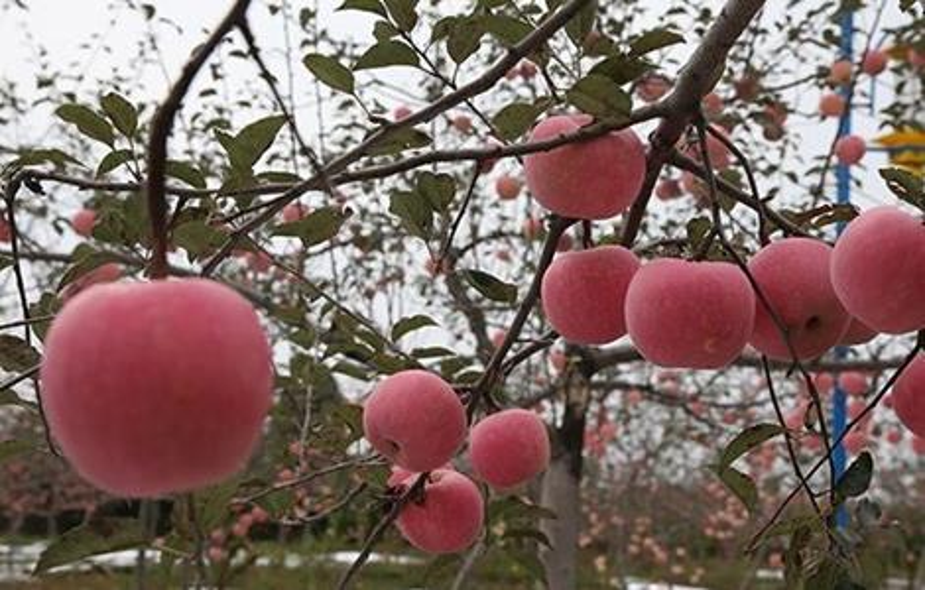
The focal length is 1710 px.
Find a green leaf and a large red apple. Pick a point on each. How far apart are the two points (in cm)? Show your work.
Green leaf: at (91, 541), depth ≈ 90.3 cm
Large red apple: at (156, 384), depth ≈ 64.0 cm
Difference across the image ≈ 12.7 cm
Depth difference = 90.3 - 64.0 = 26.3 cm
Distance = sqrt(difference across the image^2 + depth difference^2) = sqrt(12.7^2 + 26.3^2) = 29.2 cm
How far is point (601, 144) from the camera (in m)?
0.883
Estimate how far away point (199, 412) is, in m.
0.642
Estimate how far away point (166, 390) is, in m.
0.640
